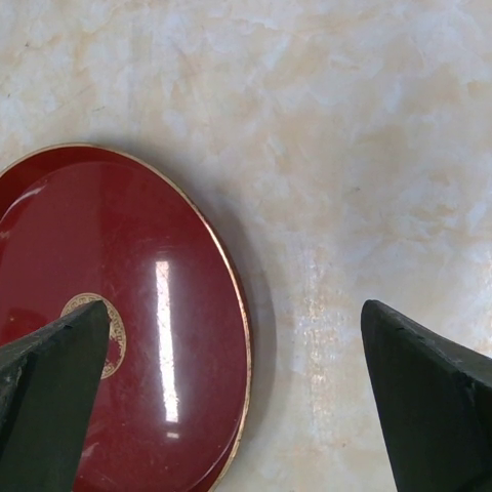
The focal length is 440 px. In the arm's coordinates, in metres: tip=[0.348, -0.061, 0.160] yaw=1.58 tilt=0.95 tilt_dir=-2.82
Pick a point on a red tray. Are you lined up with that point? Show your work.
Red tray: at (84, 231)
Going straight down, the gripper lands at: (330, 283)
Error right in the image ≈ -0.199 m
Error up in the image ≈ 0.037 m
Image right, in the arm's axes = (cos(yaw), sin(yaw)) = (cos(1.58), sin(1.58)) = (-0.009, 1.000)
Image up, in the arm's axes = (-sin(yaw), cos(yaw)) = (-1.000, -0.009)
Move = error right * image right + error up * image up = -0.199 * (-0.009, 1.000) + 0.037 * (-1.000, -0.009) = (-0.035, -0.199) m
Goal = tip + move = (0.348, -0.061) + (-0.035, -0.199) = (0.313, -0.260) m
Distance to move = sqrt((-0.035)^2 + (-0.199)^2) = 0.202 m
Lined up (within 0.02 m)? 0.202 >= 0.02, so no
